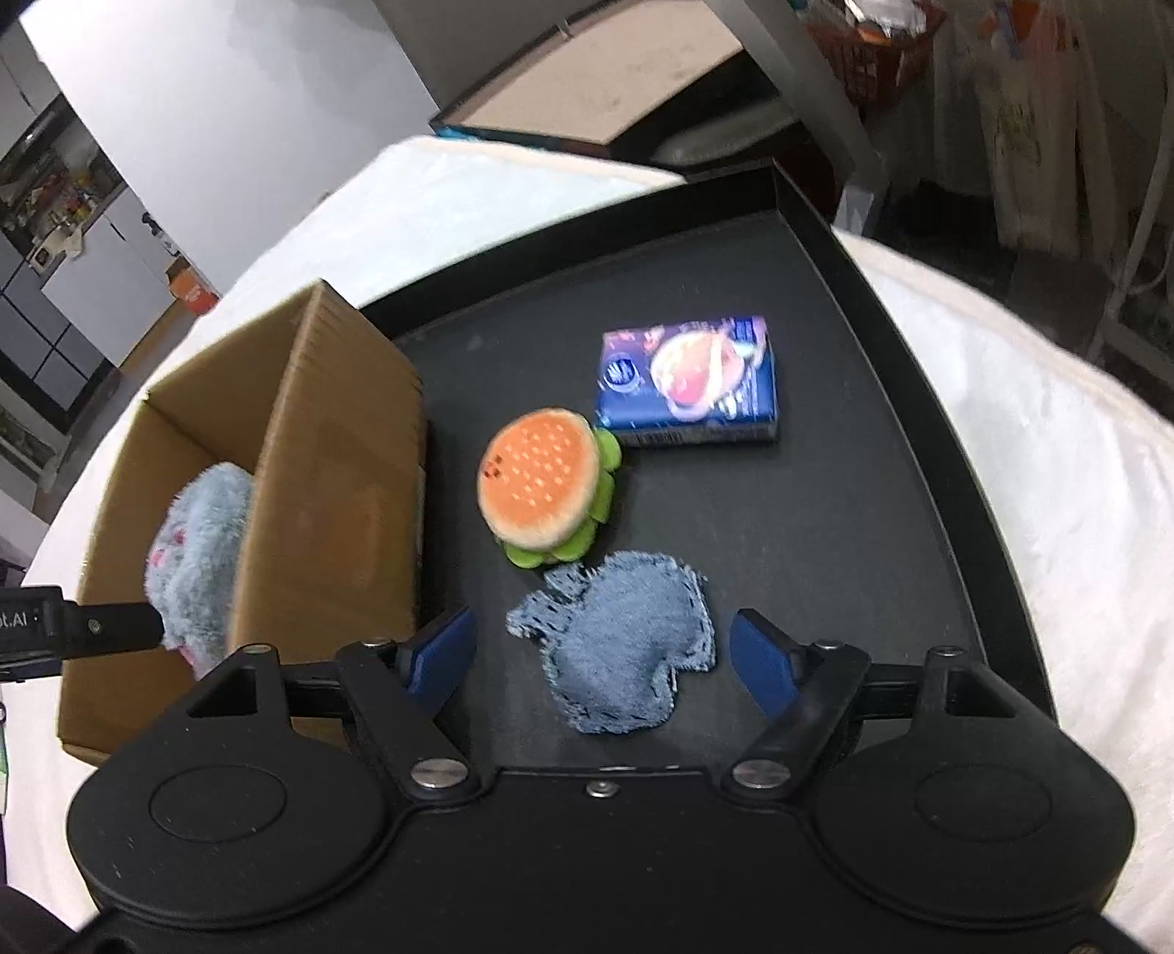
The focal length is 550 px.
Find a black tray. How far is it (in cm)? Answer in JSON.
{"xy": [858, 531], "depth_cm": 18.2}
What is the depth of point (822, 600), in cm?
17.4
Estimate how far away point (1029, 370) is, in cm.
17.9
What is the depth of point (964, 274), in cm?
45.9
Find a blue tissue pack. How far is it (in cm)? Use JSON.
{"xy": [695, 382], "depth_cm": 20.6}
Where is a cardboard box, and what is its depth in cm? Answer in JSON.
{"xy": [307, 398], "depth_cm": 16.9}
